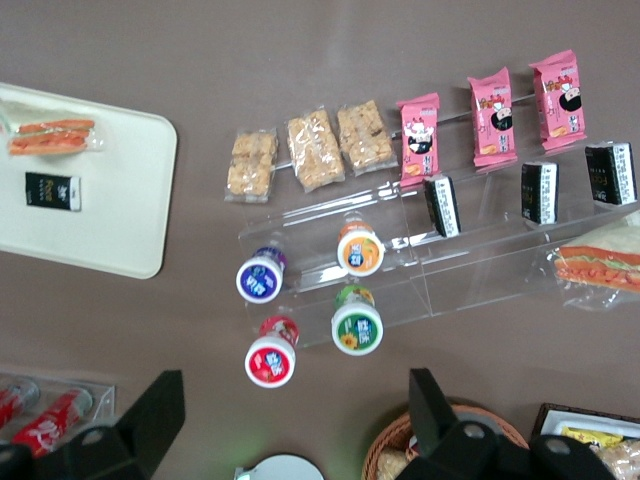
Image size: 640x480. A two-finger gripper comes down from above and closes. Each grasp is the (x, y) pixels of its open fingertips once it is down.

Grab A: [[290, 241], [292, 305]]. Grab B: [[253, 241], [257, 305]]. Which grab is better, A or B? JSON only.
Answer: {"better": "B", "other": "slips"}

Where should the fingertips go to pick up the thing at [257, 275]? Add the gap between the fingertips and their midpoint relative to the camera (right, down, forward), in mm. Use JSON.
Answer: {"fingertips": [[238, 258], [288, 289]], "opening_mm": 76, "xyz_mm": [-78, 43, 498]}

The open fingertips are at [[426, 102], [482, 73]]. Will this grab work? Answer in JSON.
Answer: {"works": false, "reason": "slips"}

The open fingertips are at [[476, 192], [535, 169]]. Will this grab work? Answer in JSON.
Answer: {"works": false, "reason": "misses"}

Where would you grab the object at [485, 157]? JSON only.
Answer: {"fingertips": [[458, 148], [516, 125]]}

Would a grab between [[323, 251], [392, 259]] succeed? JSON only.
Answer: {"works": true}

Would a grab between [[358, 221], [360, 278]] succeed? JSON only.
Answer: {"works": false, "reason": "blocked"}

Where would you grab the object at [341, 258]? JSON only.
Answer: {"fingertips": [[330, 254], [388, 248]]}

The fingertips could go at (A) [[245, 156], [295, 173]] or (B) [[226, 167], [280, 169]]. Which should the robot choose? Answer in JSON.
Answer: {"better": "B", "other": "finger_hits_object"}

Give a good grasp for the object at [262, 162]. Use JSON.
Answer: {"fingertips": [[227, 161], [281, 169]]}

